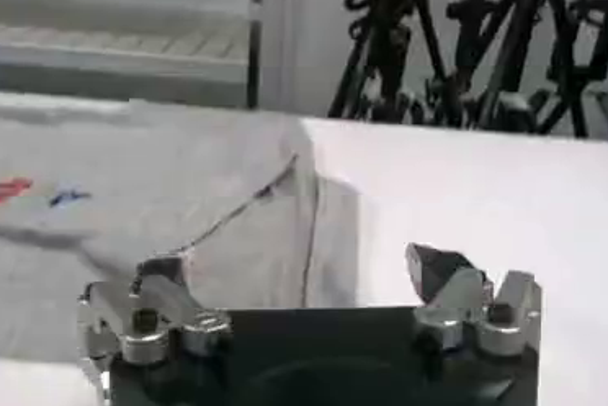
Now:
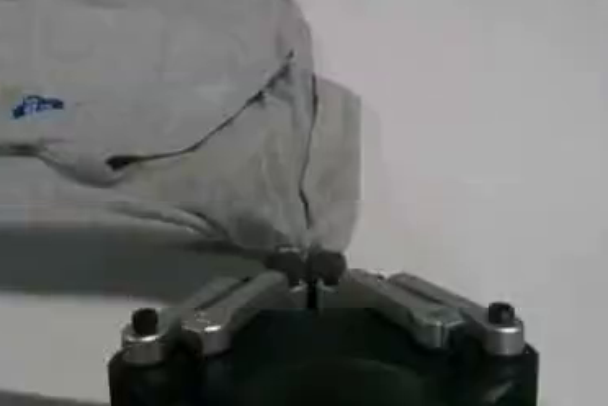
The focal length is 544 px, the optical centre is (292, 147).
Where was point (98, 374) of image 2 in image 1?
out of view
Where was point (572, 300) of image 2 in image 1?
out of view
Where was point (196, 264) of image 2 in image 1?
out of view
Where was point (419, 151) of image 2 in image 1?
out of view
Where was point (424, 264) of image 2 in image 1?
out of view
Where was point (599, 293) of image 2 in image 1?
out of view
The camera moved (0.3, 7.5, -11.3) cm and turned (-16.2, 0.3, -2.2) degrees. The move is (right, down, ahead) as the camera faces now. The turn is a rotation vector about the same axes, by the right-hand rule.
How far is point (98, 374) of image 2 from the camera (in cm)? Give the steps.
Same point in image 1: out of view, so can't triangulate
Estimated depth ~ 23.9 cm
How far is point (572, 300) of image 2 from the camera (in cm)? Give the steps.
Same point in image 1: out of view, so can't triangulate
Estimated depth ~ 29.3 cm
